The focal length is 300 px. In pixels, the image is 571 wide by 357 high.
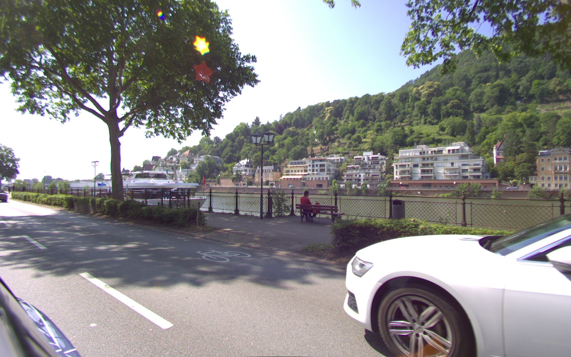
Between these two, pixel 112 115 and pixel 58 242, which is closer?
pixel 58 242

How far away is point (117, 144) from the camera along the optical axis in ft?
64.7

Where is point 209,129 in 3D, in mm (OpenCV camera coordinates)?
(-5800, -3798, 23981)

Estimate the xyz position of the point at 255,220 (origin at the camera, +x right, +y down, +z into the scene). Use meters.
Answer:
(-1.16, 1.86, 13.33)

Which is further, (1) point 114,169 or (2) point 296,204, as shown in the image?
(1) point 114,169

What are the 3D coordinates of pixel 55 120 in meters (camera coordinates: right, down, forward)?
(-19.08, -4.66, 25.07)

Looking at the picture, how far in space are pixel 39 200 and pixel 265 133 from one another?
2586 centimetres

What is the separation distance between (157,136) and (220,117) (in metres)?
10.7

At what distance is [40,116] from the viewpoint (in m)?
23.9

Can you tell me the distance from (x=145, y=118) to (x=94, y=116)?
22.0 ft

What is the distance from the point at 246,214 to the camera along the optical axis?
14.7m

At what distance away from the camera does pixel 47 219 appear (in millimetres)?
14421

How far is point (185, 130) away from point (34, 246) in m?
23.1

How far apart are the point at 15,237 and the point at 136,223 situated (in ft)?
13.7

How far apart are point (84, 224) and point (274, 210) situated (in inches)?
327

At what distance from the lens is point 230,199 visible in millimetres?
15467

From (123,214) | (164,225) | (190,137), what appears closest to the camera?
(164,225)

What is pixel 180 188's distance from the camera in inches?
1721

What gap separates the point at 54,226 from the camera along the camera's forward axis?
1172 centimetres

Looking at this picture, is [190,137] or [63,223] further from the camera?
[190,137]

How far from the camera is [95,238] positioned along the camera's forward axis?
29.0 feet

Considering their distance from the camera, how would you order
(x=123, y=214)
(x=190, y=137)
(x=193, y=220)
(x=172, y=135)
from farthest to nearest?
(x=190, y=137) > (x=172, y=135) > (x=123, y=214) > (x=193, y=220)

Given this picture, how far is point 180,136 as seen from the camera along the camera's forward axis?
1141 inches
